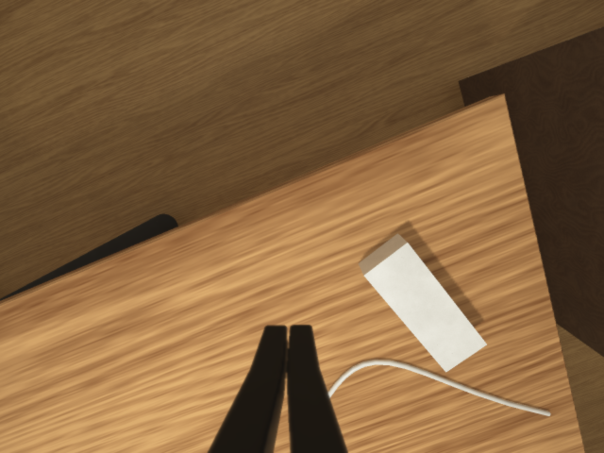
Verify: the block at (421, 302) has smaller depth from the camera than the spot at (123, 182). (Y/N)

Y

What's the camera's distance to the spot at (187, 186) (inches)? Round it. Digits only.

42

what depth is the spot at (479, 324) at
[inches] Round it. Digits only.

14

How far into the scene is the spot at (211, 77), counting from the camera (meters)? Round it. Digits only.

0.99

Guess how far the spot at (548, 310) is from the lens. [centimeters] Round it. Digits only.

36

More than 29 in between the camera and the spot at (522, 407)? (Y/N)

N

